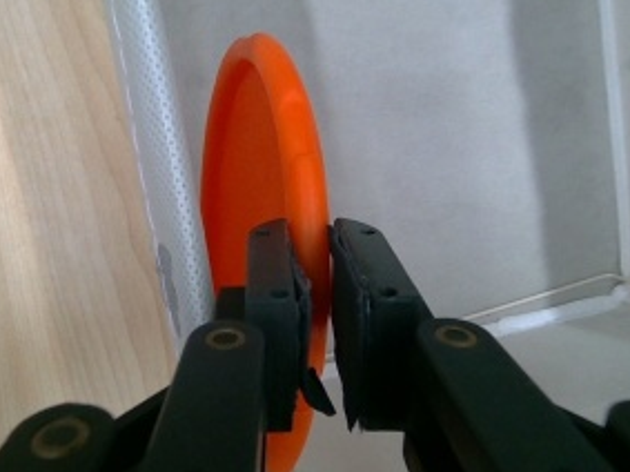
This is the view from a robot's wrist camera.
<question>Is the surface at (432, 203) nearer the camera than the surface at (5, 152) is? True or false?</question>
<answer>false</answer>
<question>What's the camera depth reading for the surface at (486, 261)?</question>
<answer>It's 0.313 m away.</answer>
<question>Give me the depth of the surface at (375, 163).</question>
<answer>Around 0.289 m.</answer>
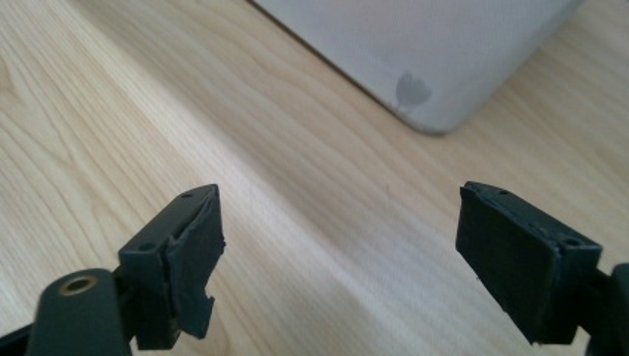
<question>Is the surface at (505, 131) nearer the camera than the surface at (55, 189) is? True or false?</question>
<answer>false</answer>
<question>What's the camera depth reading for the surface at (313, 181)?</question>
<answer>It's 0.157 m away.</answer>
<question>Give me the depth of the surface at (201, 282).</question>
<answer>Around 0.078 m.</answer>
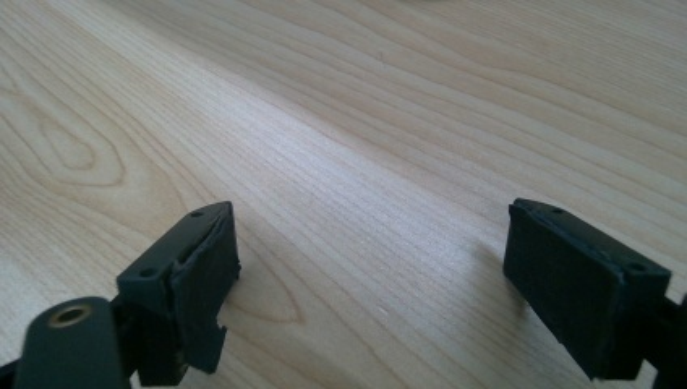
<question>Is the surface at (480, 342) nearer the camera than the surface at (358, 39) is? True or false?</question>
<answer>true</answer>
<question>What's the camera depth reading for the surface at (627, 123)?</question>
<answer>It's 0.130 m away.</answer>
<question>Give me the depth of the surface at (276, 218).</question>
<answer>Around 0.111 m.</answer>
